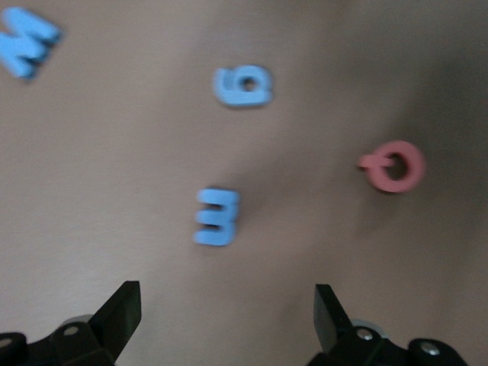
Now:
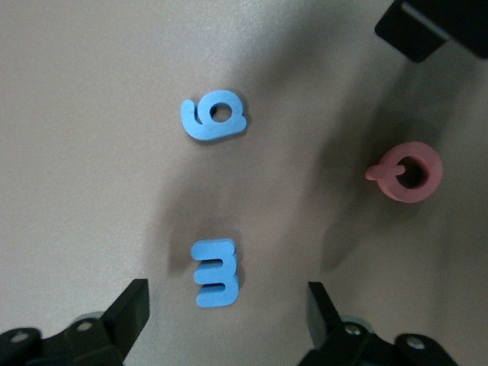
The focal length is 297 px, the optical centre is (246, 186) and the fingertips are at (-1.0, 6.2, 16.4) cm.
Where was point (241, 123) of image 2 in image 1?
[264, 96]
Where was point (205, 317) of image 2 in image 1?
[199, 253]
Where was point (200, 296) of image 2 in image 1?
[198, 233]
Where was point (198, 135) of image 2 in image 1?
[225, 99]
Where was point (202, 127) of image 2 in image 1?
[230, 93]
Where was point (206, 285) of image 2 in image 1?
[205, 224]
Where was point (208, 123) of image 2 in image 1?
[236, 90]
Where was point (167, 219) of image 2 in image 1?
[185, 165]
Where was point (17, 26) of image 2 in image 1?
out of view
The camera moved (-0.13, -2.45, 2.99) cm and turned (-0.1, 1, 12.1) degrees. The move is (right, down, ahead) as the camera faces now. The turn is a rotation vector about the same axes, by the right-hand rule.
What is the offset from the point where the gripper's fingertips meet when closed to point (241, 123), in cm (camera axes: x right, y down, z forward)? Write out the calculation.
In image 1: (264, 96)
Lens distortion: small
Corrected for the turn = (264, 96) rotated by (0.1, -1, -12.1) degrees = (240, 94)
Disparity in y = 94 - 123 = -29 px
Pixels from centre = 94 - 186 = -92 px
Depth = (focal length · move down - pixels from centre · move ahead) / disparity = (297 · (-2.45) - (-92) · 2.99) / (-29) = (-727.65 - (-275.08)) / (-29) = -452.57 / (-29) = 15.6 cm
Right of the camera = (x - centre x) · depth / focal length = (241 - 246) · 15.6 / 297 = -0.3 cm
Down from the camera = (y - centre y) · depth / focal length = (123 - 186) · 15.6 / 297 = -3.3 cm
Offset = (right, down, depth) - fingertips = (-0.3, -3.3, 15.6) - (-1.0, 6.2, 16.4) = (0.7, -9.5, -0.8) cm
Is that point where the fingertips would close? no
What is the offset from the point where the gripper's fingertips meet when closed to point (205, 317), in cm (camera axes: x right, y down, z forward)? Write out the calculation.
In image 1: (199, 253)
Lens distortion: small
Corrected for the turn = (199, 253) rotated by (0.1, -1, -12.1) degrees = (209, 262)
Disparity in y = 262 - 317 = -55 px
Pixels from centre = 262 - 186 = 76 px
Depth = (focal length · move down - pixels from centre · move ahead) / disparity = (297 · (-2.45) - 76 · 2.99) / (-55) = (-727.65 - 227.24) / (-55) = -954.89 / (-55) = 17.4 cm
Right of the camera = (x - centre x) · depth / focal length = (205 - 246) · 17.4 / 297 = -2.4 cm
Down from the camera = (y - centre y) · depth / focal length = (317 - 186) · 17.4 / 297 = 7.7 cm
Offset = (right, down, depth) - fingertips = (-2.4, 7.7, 17.4) - (-1.0, 6.2, 16.4) = (-1.4, 1.5, 1.0) cm
Is that point where the fingertips would close? maybe
